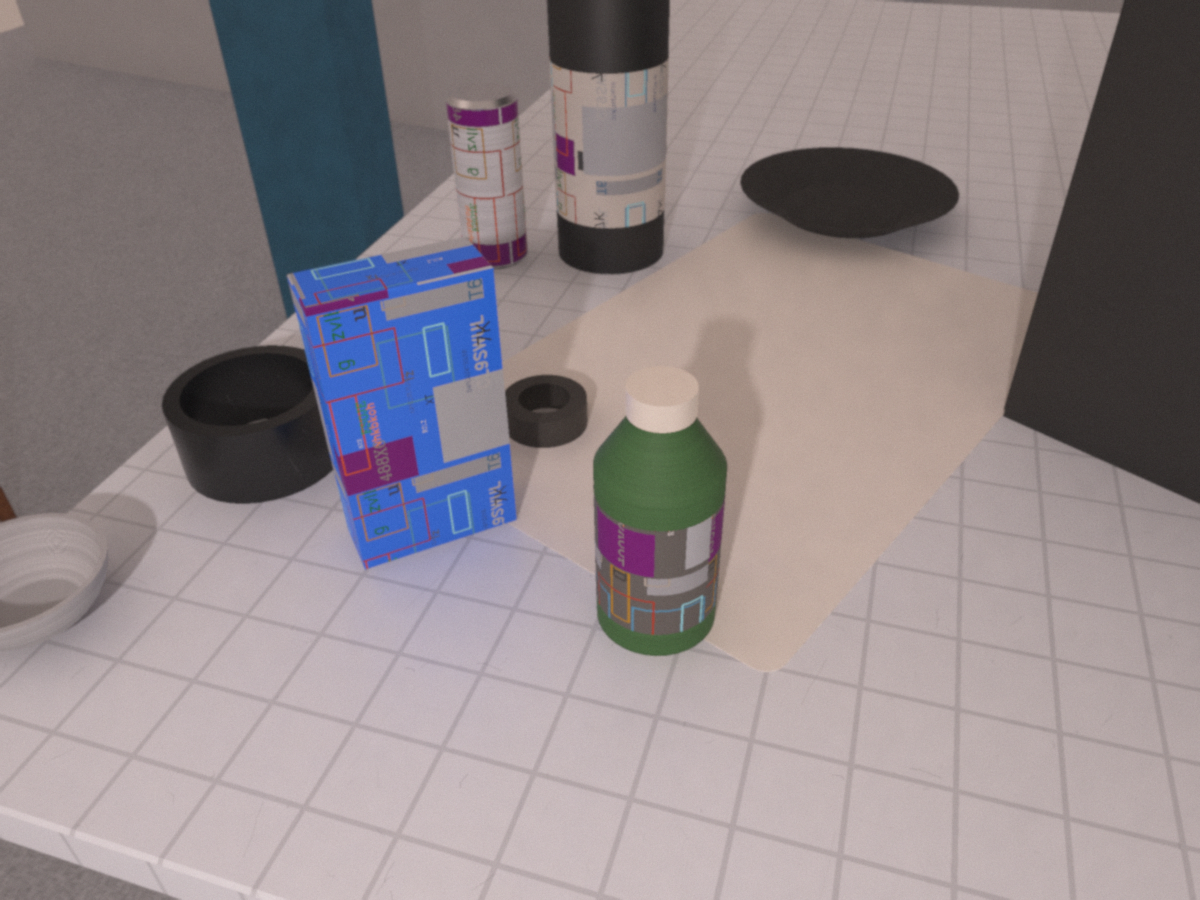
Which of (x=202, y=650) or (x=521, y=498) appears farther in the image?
(x=521, y=498)

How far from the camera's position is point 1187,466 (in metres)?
0.524

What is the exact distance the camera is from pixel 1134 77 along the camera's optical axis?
18.15 inches

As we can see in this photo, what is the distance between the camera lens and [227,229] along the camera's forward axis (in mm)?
2982

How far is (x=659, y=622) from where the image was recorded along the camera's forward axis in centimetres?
43.4

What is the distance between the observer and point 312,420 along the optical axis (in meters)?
0.536

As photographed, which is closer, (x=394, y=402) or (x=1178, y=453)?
(x=394, y=402)

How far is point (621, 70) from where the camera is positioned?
0.664 meters

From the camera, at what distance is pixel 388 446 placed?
0.460 m

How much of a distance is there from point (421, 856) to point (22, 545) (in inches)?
10.99

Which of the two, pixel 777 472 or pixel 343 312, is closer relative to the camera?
pixel 343 312

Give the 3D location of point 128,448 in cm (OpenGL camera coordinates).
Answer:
(-103.1, 0.3, -207.9)

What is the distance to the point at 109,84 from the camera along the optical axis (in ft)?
13.877

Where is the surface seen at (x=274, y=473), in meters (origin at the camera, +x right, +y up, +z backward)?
(-0.183, -0.013, -0.534)

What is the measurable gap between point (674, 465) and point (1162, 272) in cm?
29.4

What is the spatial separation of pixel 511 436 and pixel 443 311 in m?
0.162

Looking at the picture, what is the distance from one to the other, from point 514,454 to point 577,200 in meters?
0.252
